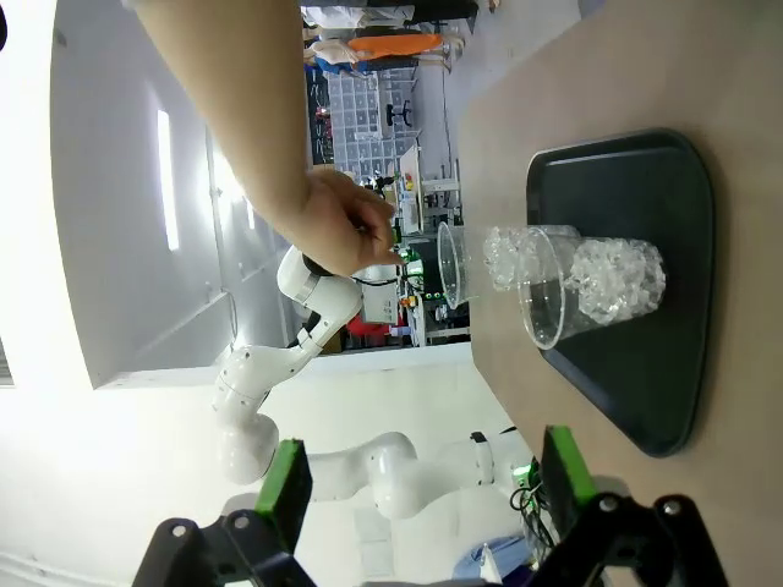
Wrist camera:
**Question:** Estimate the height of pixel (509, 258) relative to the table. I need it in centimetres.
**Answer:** Approximately 11.3 centimeters

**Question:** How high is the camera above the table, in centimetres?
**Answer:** Approximately 23.9 centimeters

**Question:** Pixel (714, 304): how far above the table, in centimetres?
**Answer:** Approximately 0.0 centimeters

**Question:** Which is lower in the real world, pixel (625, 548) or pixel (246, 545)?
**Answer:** Pixel (625, 548)

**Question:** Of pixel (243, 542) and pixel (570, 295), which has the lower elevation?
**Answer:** Pixel (570, 295)

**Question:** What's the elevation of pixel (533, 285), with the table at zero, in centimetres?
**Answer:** Approximately 9.6 centimeters

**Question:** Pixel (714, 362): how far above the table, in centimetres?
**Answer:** Approximately 0.0 centimeters

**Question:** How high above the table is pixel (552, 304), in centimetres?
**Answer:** Approximately 8.6 centimeters

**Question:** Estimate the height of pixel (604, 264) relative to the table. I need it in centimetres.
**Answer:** Approximately 6.2 centimeters

